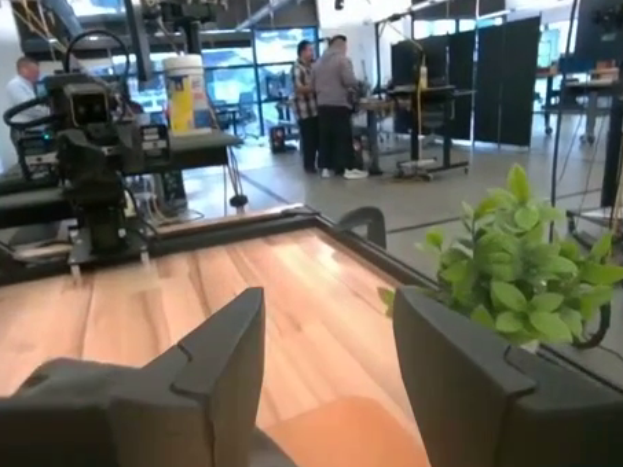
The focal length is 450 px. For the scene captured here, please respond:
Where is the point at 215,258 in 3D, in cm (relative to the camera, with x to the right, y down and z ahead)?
(-15.8, 4.2, 72.2)

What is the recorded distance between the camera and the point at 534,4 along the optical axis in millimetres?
4698

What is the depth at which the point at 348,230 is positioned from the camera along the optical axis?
755mm

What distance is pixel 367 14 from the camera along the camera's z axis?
5094mm

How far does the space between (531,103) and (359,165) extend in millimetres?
1817

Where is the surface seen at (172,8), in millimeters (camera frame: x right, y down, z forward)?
(-404, -653, 1265)

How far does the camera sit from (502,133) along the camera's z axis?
192.48 inches

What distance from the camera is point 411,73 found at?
4612mm

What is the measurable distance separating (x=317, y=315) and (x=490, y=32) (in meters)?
5.19

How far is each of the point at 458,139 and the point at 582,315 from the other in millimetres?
5278

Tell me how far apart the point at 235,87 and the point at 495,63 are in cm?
287.5

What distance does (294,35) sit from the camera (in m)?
5.19

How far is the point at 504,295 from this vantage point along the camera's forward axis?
305 millimetres

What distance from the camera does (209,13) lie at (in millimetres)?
1331

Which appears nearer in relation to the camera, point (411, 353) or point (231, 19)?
point (411, 353)

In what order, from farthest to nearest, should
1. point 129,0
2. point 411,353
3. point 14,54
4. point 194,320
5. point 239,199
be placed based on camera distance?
point 14,54, point 239,199, point 129,0, point 194,320, point 411,353

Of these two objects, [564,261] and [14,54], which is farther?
[14,54]

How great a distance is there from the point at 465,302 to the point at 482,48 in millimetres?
5302

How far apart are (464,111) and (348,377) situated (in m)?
5.21

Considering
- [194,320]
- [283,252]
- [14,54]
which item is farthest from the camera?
[14,54]

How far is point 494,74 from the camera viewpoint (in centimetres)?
484.5

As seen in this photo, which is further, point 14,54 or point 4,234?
point 14,54

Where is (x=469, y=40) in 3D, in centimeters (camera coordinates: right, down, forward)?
(170.1, -208.6, 486.2)
